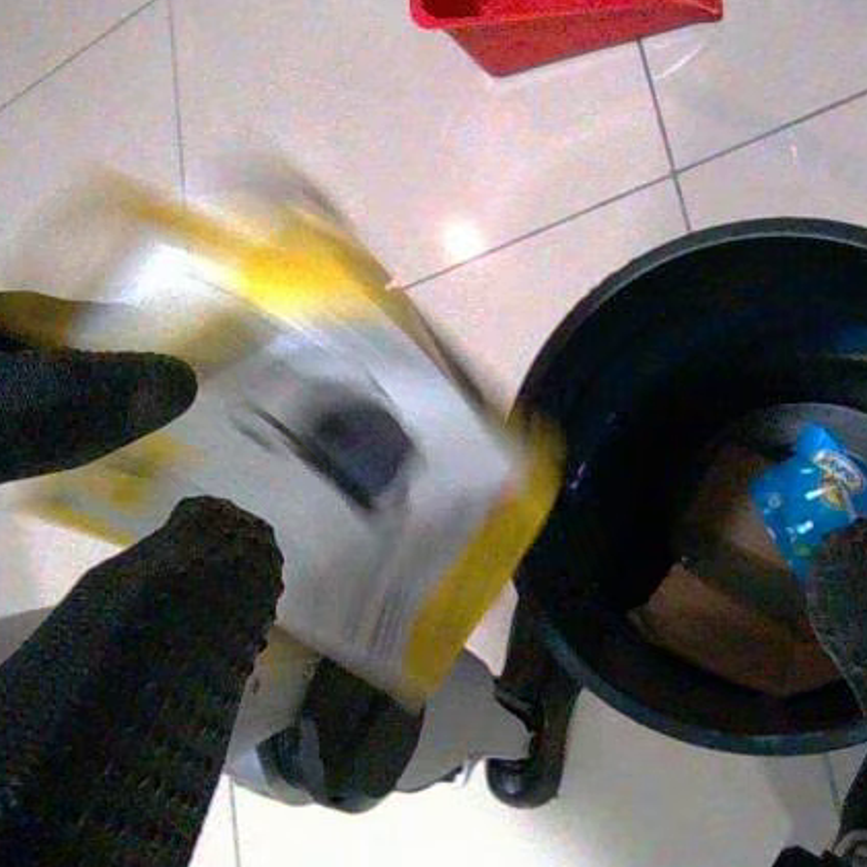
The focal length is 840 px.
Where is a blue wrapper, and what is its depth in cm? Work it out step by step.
Location: (814, 493)
Edges: (767, 530), (857, 464)
Span in pixels = sqrt((857 - 767)^2 + (530 - 464)^2) = 112 px
True span ≈ 7.4 cm
Depth = focal length * true span / span in pixels = 840 * 7.4 / 112 = 55.5 cm
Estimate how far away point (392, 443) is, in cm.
25.5
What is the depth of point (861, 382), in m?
0.543
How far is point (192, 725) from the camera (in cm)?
7.8
